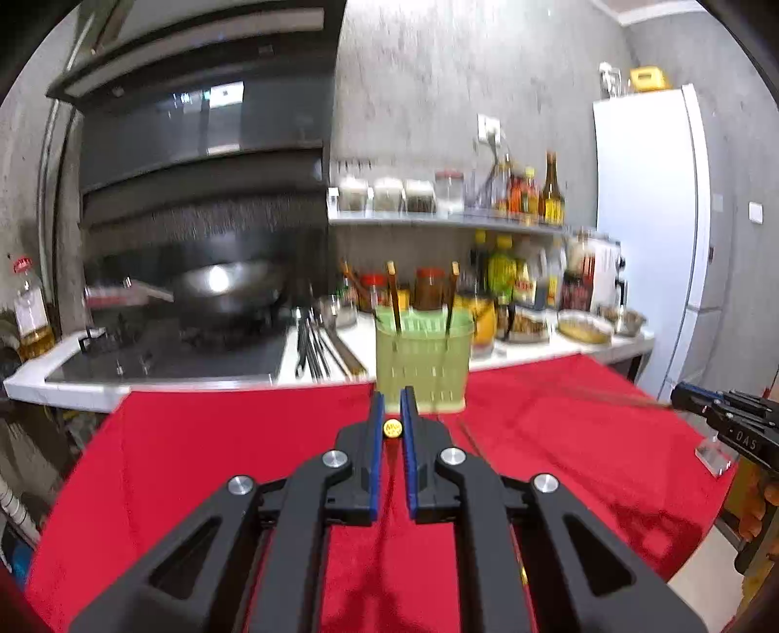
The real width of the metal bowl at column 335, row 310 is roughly 9.4 centimeters.
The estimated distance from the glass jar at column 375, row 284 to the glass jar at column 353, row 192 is 26.4 centimeters.
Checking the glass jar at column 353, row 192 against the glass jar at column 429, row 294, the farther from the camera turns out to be the glass jar at column 429, row 294.
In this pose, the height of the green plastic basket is 12.4 centimeters.
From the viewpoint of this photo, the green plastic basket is 40.5 centimeters away.
